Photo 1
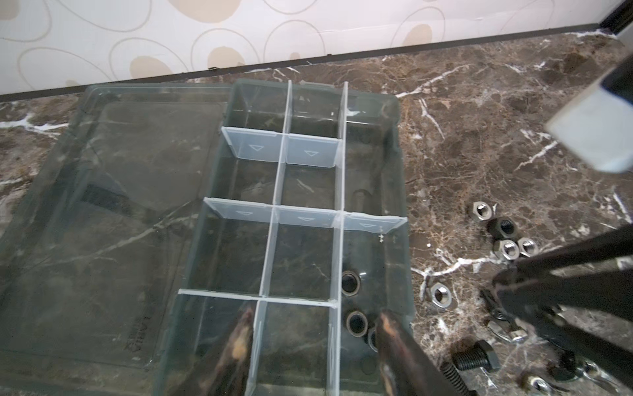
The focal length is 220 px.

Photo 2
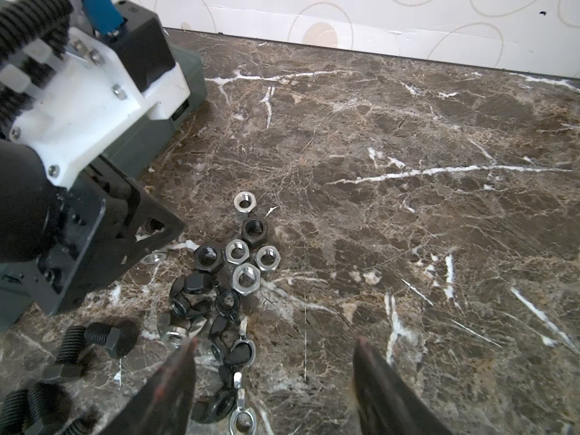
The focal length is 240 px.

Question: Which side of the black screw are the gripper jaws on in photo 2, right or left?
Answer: right

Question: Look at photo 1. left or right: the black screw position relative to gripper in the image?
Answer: right

